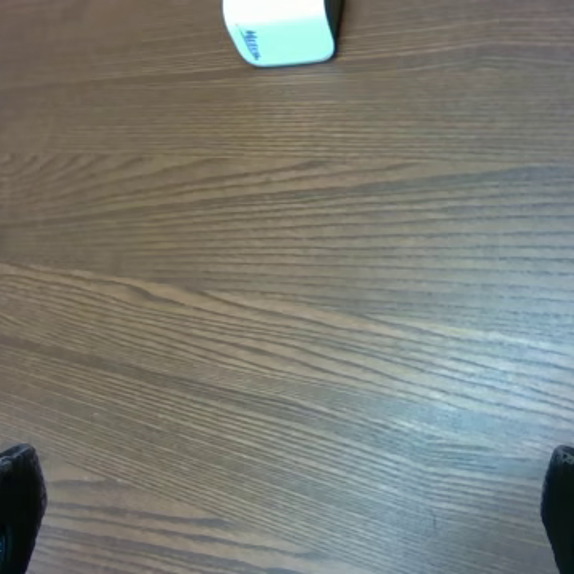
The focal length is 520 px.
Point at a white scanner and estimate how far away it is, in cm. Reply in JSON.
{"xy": [283, 31], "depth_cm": 42.0}
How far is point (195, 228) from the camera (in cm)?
44.9
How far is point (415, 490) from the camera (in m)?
0.328
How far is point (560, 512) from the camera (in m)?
0.089
